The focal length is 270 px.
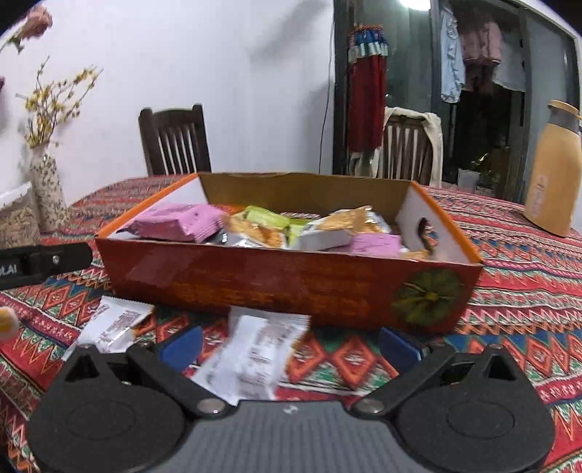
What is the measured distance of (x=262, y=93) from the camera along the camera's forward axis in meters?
1.618

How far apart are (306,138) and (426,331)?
182.0 centimetres

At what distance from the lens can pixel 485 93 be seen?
85.03 inches

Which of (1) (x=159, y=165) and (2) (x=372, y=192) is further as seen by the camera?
(1) (x=159, y=165)

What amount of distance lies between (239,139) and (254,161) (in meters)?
0.280

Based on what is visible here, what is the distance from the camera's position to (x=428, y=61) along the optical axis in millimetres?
1388

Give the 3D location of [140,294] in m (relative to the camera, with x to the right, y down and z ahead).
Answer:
(-0.142, 0.030, 0.226)

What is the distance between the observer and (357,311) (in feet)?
0.637

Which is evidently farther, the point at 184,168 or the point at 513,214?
the point at 184,168

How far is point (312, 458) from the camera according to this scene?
0.134ft

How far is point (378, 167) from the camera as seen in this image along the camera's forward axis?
144.3cm

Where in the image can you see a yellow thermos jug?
(553, 175)

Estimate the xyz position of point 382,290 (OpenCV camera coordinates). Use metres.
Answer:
(0.063, 0.019, 0.180)

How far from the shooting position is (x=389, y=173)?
4.882 feet

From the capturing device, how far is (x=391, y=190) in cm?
35.8

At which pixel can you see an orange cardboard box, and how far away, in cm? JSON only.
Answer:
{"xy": [276, 287], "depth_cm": 19.2}

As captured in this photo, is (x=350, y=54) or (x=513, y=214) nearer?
(x=513, y=214)

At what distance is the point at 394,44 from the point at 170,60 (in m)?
1.592

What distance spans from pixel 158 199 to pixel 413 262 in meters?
0.287
